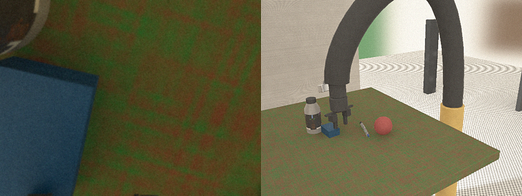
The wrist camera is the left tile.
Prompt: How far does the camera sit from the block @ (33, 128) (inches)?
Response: 4.0 inches.

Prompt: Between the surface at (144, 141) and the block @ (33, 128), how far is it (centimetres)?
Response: 5.0 centimetres.

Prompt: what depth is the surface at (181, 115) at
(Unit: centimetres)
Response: 12.6 centimetres.

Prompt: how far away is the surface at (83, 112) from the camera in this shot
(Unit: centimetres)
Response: 10.1 centimetres.

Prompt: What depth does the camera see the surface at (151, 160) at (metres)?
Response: 0.132 metres.

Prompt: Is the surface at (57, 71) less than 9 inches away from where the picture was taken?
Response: Yes.

